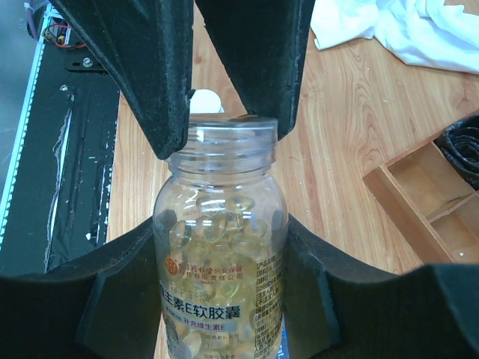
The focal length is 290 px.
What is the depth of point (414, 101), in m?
0.47
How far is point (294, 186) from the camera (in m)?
0.40
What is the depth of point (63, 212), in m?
0.36
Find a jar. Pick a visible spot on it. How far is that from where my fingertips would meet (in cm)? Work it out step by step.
Where the fingertips would meet: pixel (224, 215), depth ≈ 14.9 cm
Jar: pixel (220, 217), depth ≈ 9.1 cm
Ahead = object depth - fingertip depth = 9.1 - 14.9 = -5.8 cm
Right of the fingertips ≈ 0.1 cm
Down from the fingertips ≈ -0.7 cm
Distance = √(ahead² + right² + down²) = √((-5.8)² + 0.1² + (-0.7)²) = 5.8 cm
